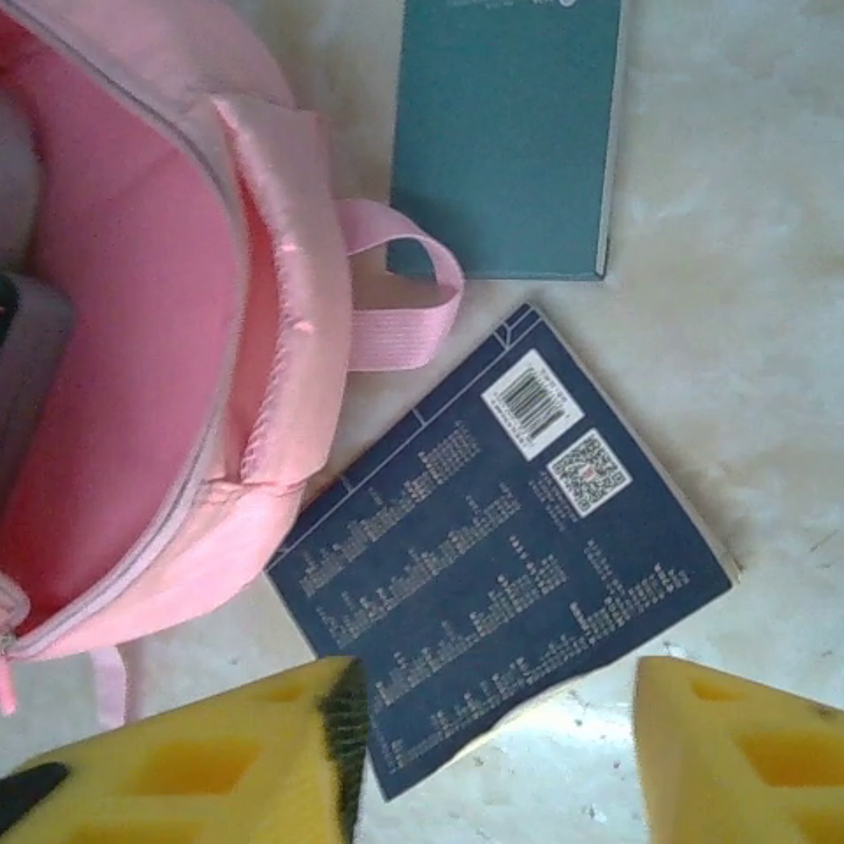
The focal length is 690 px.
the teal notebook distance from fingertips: 23 cm
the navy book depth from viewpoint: 28 cm
